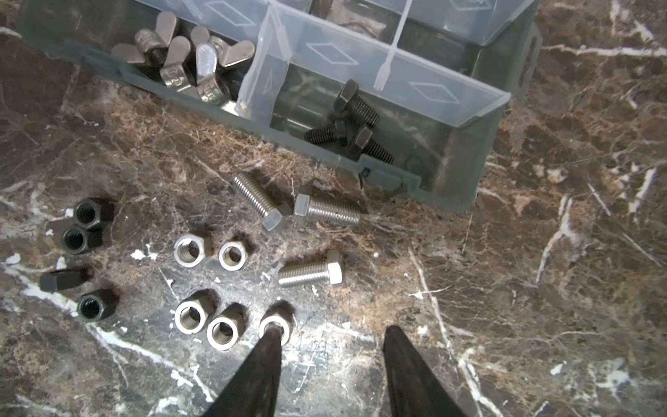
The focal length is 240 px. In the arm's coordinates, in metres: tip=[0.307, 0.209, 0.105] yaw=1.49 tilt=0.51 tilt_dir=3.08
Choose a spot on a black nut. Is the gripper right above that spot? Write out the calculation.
Black nut: at (98, 303)
Going straight down, the gripper lands at: (334, 288)
Offset right in the image: about -0.180 m
Offset up in the image: about -0.017 m
Image right, in the arm's axes = (cos(yaw), sin(yaw)) = (cos(1.49), sin(1.49)) = (0.081, 0.997)
Image up, in the arm's axes = (-sin(yaw), cos(yaw)) = (-0.997, 0.081)
Move = offset right * image right + offset up * image up = -0.180 * (0.081, 0.997) + (-0.017) * (-0.997, 0.081) = (0.002, -0.181) m
New position = tip + move = (0.307, 0.209) + (0.002, -0.181) = (0.309, 0.028) m
Length of the move = sqrt(0.002^2 + (-0.181)^2) = 0.181 m
Lined up (within 0.02 m)? 0.181 >= 0.02, so no
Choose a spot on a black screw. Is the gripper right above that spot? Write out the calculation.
Black screw: at (348, 101)
Going straight down, the gripper lands at: (334, 288)
Offset right in the image: about 0.009 m
Offset up in the image: about 0.124 m
Image right, in the arm's axes = (cos(yaw), sin(yaw)) = (cos(1.49), sin(1.49)) = (0.081, 0.997)
Image up, in the arm's axes = (-sin(yaw), cos(yaw)) = (-0.997, 0.081)
Move = offset right * image right + offset up * image up = 0.009 * (0.081, 0.997) + 0.124 * (-0.997, 0.081) = (-0.123, 0.019) m
New position = tip + move = (0.307, 0.209) + (-0.123, 0.019) = (0.184, 0.228) m
Length of the move = sqrt((-0.123)^2 + 0.019^2) = 0.124 m
Lined up (within 0.02 m)? 0.124 >= 0.02, so no
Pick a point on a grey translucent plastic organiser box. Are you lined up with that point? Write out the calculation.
Grey translucent plastic organiser box: at (483, 37)
Going straight down, the gripper lands at: (334, 288)
Offset right in the image: about 0.112 m
Offset up in the image: about 0.178 m
Image right, in the arm's axes = (cos(yaw), sin(yaw)) = (cos(1.49), sin(1.49)) = (0.081, 0.997)
Image up, in the arm's axes = (-sin(yaw), cos(yaw)) = (-0.997, 0.081)
Move = offset right * image right + offset up * image up = 0.112 * (0.081, 0.997) + 0.178 * (-0.997, 0.081) = (-0.168, 0.126) m
New position = tip + move = (0.307, 0.209) + (-0.168, 0.126) = (0.139, 0.335) m
Length of the move = sqrt((-0.168)^2 + 0.126^2) = 0.210 m
Lined up (within 0.02 m)? 0.210 >= 0.02, so no
